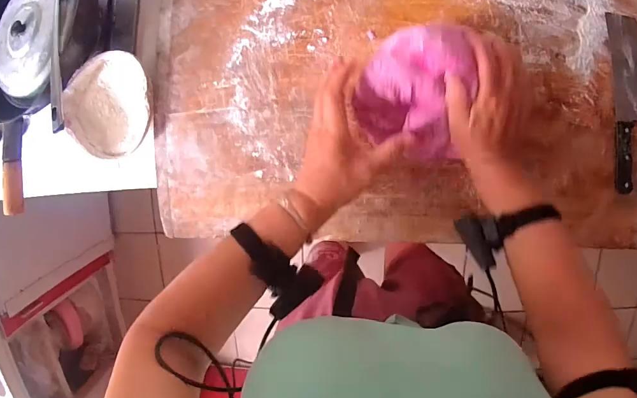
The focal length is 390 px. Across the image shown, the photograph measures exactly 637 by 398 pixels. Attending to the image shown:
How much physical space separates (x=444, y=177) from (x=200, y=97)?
1.204ft

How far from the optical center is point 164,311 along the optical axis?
0.334 meters

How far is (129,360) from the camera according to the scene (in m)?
0.293

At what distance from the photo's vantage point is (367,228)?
0.545 m

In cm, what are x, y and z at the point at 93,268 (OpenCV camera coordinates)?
(-95.7, 24.8, 143.3)

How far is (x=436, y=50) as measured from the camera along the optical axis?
38.4 centimetres

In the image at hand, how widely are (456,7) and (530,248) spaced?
0.334m

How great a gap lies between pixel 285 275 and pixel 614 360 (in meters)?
0.344

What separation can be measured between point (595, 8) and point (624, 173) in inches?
10.30

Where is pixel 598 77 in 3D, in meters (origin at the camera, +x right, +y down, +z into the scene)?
(0.401, -0.200, 0.452)

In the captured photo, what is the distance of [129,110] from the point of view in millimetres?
547

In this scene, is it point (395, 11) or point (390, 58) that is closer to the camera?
point (390, 58)

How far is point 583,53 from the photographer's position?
0.450m

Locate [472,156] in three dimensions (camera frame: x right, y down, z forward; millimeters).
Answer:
(177, -53, 431)

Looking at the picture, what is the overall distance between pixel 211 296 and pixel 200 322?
2.7 centimetres

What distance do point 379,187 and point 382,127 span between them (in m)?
0.098

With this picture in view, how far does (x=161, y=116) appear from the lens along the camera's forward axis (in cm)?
54.2

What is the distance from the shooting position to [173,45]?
525mm

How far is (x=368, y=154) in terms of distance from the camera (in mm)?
408
